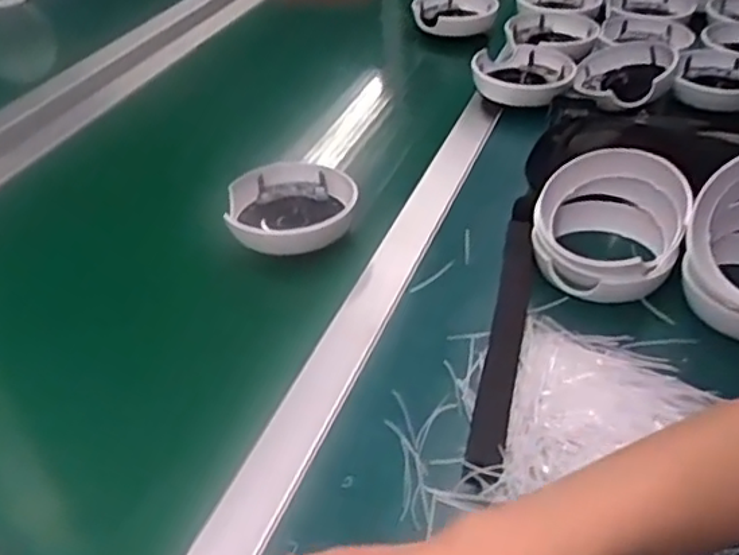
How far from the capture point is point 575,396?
52.0 cm

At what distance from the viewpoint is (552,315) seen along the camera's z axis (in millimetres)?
602

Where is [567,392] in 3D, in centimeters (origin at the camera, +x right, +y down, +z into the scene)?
(13.5, 7.8, 52.3)

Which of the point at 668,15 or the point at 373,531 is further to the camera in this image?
the point at 668,15

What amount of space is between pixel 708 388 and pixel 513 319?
0.152 meters

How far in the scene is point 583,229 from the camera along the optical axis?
0.688 metres

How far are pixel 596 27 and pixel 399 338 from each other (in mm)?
595

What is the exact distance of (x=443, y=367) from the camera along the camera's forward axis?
562mm

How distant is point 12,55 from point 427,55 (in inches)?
27.58

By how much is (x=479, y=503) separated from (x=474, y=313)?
0.173 metres

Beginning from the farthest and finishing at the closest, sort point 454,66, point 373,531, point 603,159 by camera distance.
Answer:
point 454,66, point 603,159, point 373,531

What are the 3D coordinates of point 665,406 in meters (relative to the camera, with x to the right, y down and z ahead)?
(0.201, 0.087, 0.518)

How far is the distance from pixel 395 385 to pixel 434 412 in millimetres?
34

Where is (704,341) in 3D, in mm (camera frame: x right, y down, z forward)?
(252, 48, 571)

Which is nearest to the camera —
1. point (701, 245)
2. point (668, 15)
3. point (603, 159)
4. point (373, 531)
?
point (373, 531)

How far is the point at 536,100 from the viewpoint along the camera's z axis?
0.848m

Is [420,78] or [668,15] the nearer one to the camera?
[668,15]

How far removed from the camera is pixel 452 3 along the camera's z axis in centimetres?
110.0

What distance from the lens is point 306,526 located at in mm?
465

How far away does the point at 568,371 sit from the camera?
540 millimetres

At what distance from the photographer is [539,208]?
64.3 centimetres

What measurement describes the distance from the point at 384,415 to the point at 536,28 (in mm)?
651
